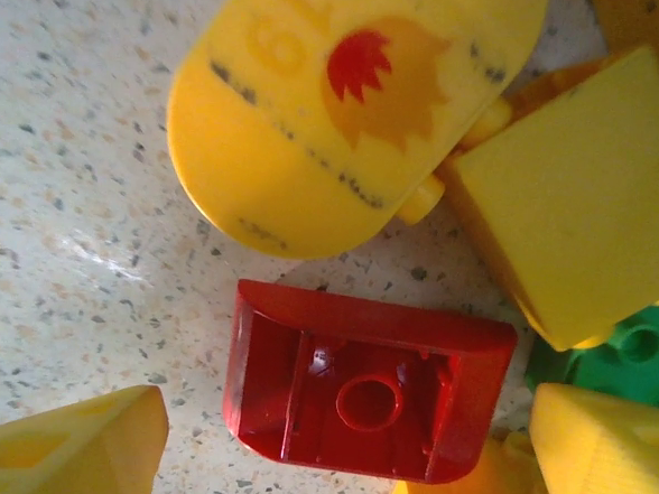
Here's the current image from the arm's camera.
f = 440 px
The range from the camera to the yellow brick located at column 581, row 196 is 2.6 in.
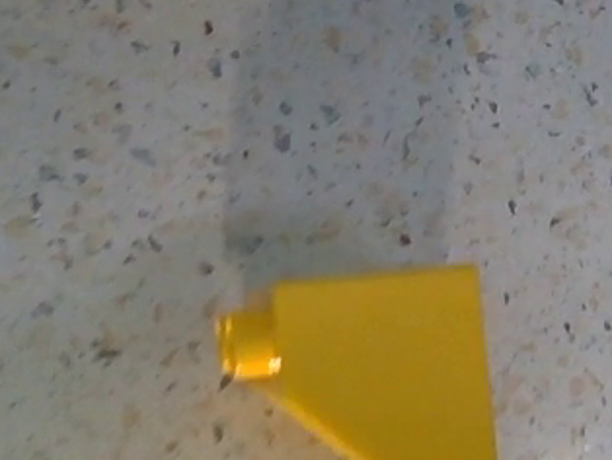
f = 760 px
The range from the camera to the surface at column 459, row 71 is 5.6 in.
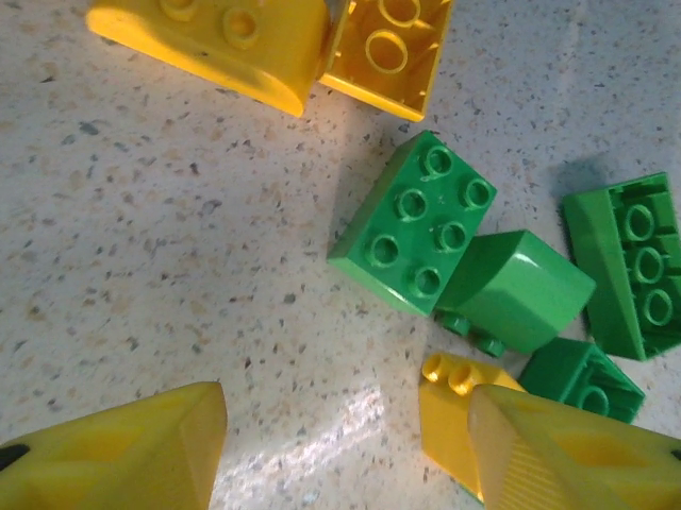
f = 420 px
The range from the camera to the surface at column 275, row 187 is 5.1 in.
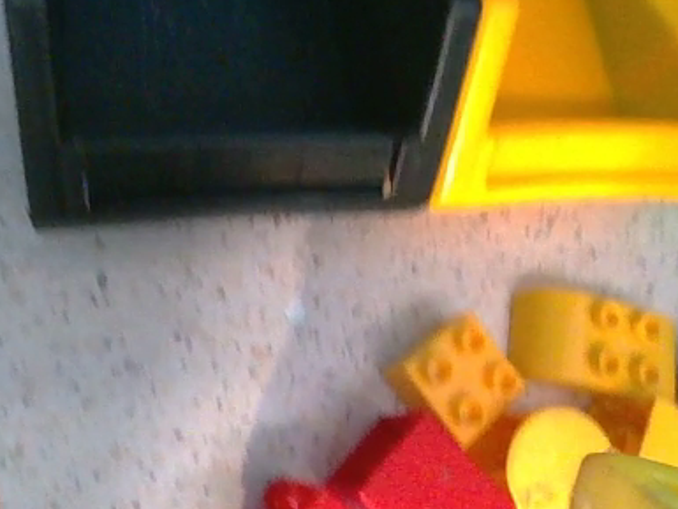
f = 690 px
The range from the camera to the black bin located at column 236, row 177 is 7.7 in.
